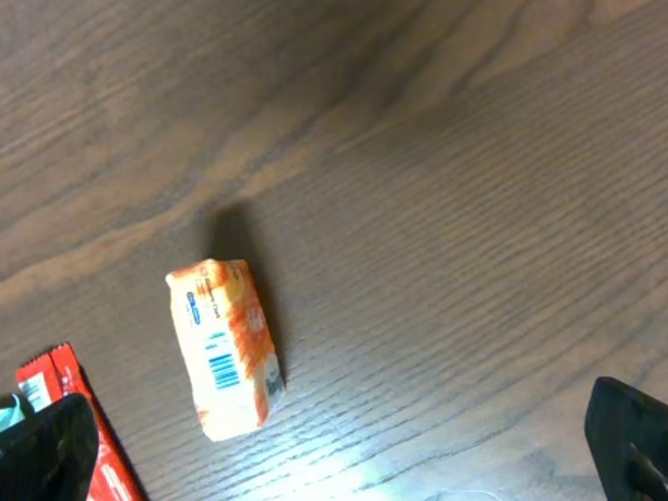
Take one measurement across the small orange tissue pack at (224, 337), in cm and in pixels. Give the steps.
True span ≈ 7.3 cm
Endpoints: (205, 262), (248, 430)
Apparent span = √((248 - 205)² + (430 - 262)²) = 173 px
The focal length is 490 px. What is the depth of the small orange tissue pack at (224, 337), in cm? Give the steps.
Distance = focal length · true span / apparent span = 490 · 7.3 / 173 = 20.7 cm
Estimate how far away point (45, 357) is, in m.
0.264
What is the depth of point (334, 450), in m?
0.251
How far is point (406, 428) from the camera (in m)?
0.249
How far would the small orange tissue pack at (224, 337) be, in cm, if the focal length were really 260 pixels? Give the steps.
Distance = focal length · true span / apparent span = 260 · 7.3 / 173 = 11.0 cm
